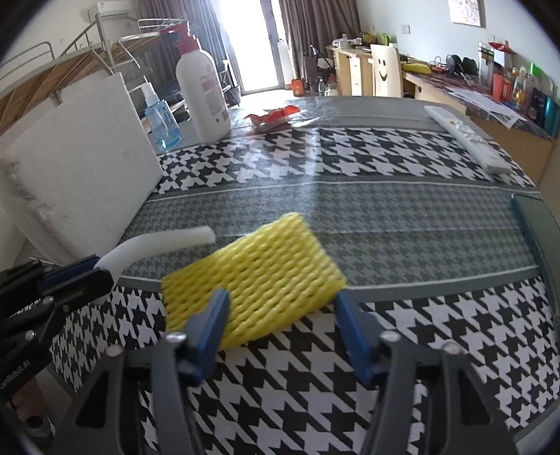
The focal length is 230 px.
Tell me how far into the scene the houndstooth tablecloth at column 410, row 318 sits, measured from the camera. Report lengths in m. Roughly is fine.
0.11
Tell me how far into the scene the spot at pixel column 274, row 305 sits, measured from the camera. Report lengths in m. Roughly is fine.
0.12
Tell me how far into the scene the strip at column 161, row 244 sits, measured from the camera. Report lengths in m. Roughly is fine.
0.13
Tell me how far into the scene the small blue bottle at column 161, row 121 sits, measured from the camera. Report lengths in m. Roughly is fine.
0.32
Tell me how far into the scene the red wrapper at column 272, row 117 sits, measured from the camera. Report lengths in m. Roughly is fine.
0.28
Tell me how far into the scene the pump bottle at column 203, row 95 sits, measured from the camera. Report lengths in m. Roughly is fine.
0.26
